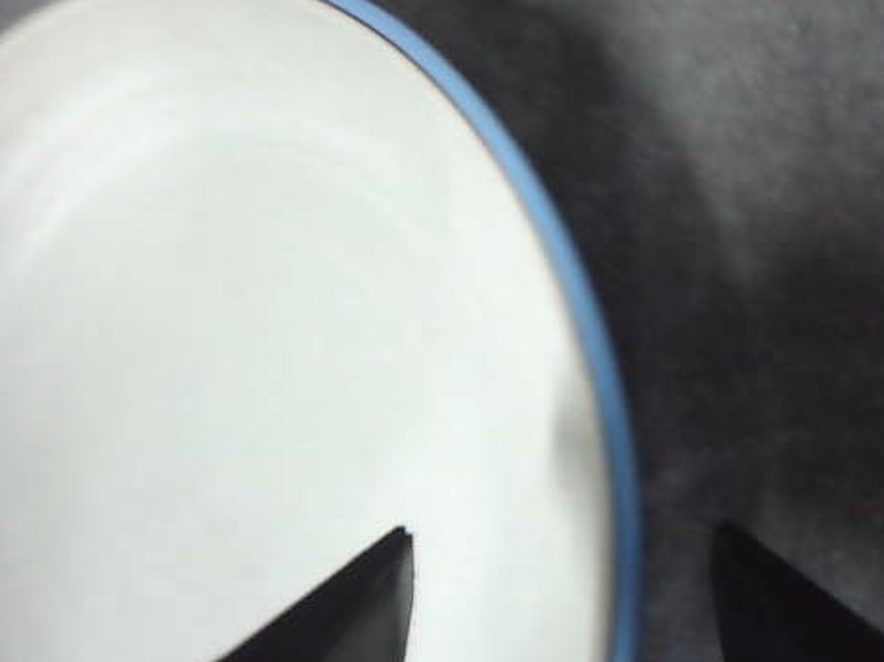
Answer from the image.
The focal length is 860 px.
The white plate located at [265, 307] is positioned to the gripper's left.
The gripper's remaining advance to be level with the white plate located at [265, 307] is 64 mm.
